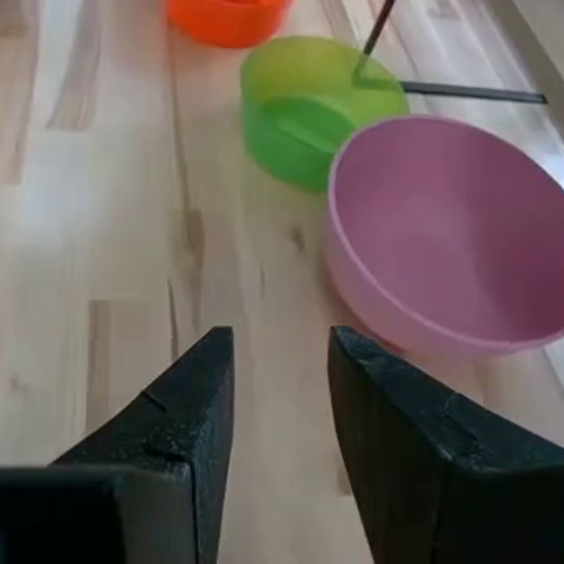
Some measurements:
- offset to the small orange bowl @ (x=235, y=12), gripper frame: 0.014 metres to the left, 0.094 metres up, 0.348 metres forward
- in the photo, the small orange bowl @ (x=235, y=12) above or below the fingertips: above
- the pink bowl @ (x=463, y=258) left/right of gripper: right
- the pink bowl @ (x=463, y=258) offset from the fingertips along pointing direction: 0.227 metres
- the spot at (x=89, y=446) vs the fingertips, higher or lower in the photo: lower
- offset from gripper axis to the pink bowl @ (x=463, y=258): 0.132 metres to the right, 0.059 metres down
